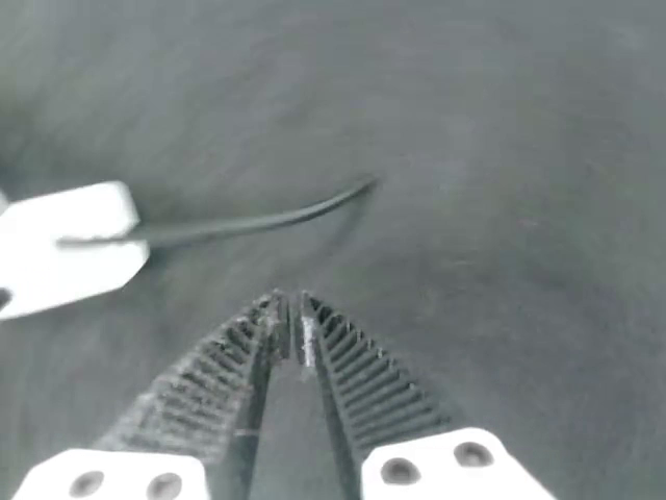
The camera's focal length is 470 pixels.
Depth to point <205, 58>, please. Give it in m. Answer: Point <205, 58> sits about 0.164 metres away.
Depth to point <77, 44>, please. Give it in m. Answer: Point <77, 44> sits about 0.159 metres away.
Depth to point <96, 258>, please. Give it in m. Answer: Point <96, 258> sits about 0.149 metres away.
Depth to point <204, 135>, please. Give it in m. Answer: Point <204, 135> sits about 0.164 metres away.
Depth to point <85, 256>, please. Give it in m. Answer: Point <85, 256> sits about 0.148 metres away.
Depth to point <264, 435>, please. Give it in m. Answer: Point <264, 435> sits about 0.169 metres away.
